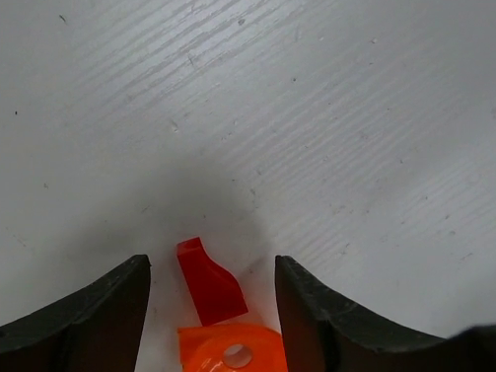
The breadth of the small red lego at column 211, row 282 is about 17 millimetres.
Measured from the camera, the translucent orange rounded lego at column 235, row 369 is 163 millimetres away.
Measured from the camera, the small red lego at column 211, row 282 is 148 millimetres away.
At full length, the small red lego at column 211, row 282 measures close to 34 millimetres.
